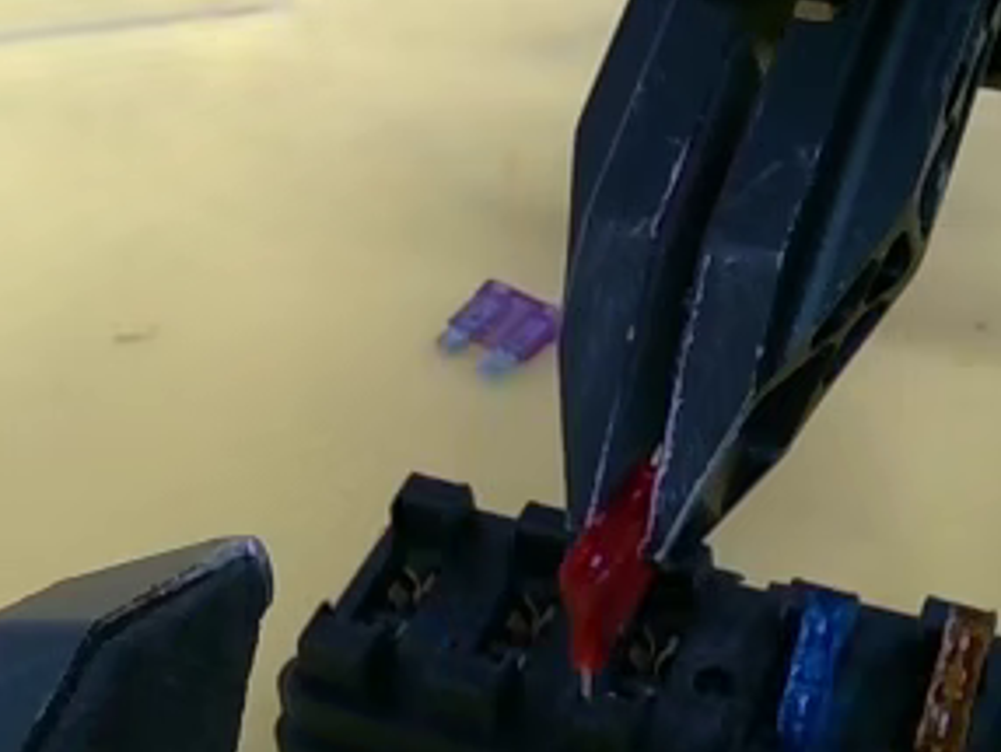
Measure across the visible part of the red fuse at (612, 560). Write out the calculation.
True size: about 2.0 cm
Endpoints: (571, 644), (660, 465)
Apparent size = sqrt((660 - 571)^2 + (644 - 465)^2) = 200 px
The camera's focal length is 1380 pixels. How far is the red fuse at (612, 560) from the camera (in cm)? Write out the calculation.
Depth = focal length * true size / apparent size = 1380 * 2.0 / 200 = 13.8 cm
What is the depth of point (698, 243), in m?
0.136
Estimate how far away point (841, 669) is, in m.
0.145
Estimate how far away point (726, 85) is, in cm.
13.9
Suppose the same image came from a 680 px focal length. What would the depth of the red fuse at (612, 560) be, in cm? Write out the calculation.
Depth = focal length * true size / apparent size = 680 * 2.0 / 200 = 6.8 cm
